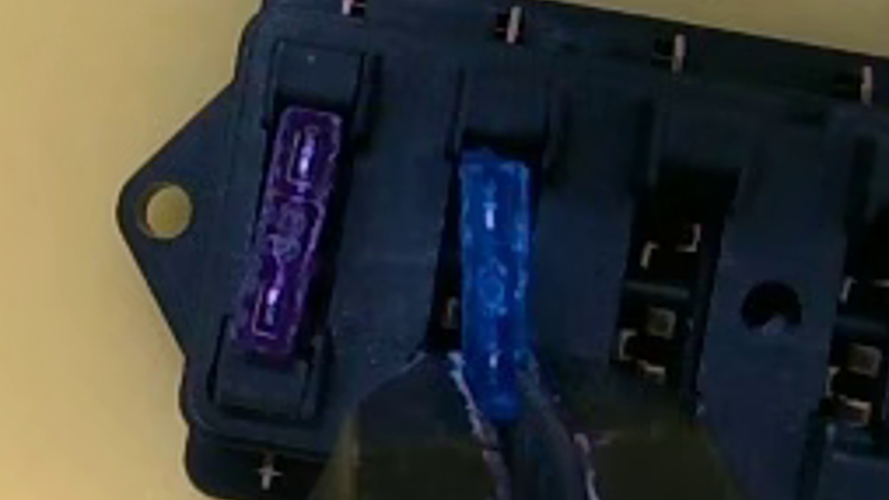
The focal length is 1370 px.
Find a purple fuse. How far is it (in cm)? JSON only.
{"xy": [292, 239], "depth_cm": 10.6}
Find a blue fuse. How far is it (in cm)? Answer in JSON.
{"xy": [495, 284], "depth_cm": 10.5}
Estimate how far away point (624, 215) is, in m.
0.109
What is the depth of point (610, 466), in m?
0.078
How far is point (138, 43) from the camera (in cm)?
13.0
